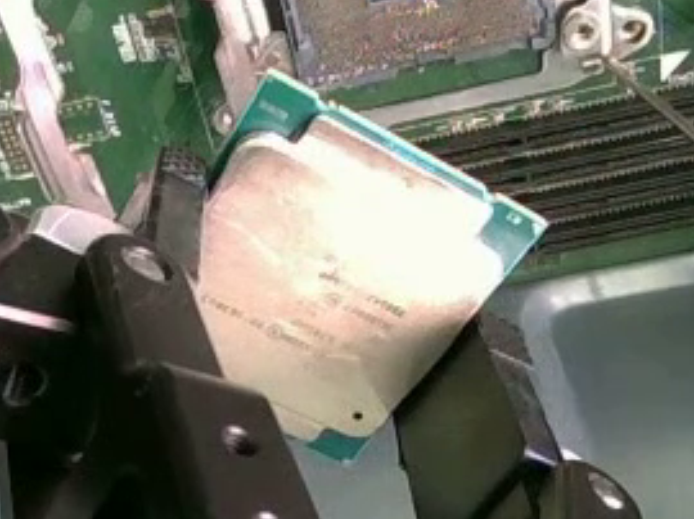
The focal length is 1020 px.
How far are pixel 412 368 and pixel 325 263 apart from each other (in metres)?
0.022

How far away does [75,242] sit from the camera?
12.4 centimetres

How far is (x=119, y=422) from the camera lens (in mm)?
95

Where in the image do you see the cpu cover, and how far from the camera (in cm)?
(42,109), 18.1 cm

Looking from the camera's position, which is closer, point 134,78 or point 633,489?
point 633,489

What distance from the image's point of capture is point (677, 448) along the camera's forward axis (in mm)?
224

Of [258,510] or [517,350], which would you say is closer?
[258,510]

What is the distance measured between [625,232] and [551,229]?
0.019 metres

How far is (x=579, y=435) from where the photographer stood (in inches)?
9.14

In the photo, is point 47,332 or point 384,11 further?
point 384,11

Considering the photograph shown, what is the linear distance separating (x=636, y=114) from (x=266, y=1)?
92 millimetres

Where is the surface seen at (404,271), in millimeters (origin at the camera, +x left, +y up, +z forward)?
(-8, -2, 147)

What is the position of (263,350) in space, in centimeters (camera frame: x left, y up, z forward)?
(1.3, -1.4, 15.0)

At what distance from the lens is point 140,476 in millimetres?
88

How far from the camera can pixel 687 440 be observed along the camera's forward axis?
226 mm

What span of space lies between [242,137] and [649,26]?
0.432 ft

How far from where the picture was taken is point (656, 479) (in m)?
0.218

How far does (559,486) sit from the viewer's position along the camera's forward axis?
121 mm
